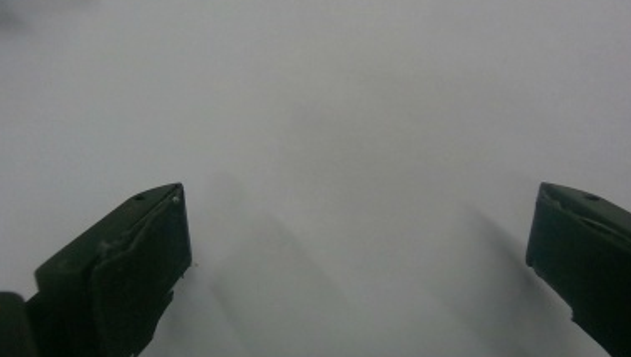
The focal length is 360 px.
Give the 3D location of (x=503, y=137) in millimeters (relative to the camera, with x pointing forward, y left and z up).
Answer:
(124, -66, 14)

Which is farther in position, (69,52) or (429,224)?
(69,52)

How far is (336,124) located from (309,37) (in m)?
0.048

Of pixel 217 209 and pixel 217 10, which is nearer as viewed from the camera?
pixel 217 209

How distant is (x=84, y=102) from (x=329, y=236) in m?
0.116

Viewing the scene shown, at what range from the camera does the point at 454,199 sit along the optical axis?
115 millimetres

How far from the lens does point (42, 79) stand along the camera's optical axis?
0.157 meters

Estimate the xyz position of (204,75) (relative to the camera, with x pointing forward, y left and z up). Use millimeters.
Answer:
(151, 46, 42)

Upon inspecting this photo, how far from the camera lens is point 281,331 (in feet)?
0.338

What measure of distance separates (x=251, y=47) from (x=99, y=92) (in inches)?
2.56

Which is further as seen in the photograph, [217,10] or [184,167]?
[217,10]

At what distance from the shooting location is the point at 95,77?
155mm

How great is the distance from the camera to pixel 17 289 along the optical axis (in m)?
0.111

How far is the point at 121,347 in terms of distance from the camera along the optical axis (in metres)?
0.064

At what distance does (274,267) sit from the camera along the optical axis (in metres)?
0.110

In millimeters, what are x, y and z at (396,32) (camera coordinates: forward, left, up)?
(153, -35, 63)

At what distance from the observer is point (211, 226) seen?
4.64 inches

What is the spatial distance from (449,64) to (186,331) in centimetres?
13.2

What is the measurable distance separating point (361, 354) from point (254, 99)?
0.097 metres

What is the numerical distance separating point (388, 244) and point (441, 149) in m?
0.039

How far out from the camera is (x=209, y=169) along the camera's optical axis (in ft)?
0.421
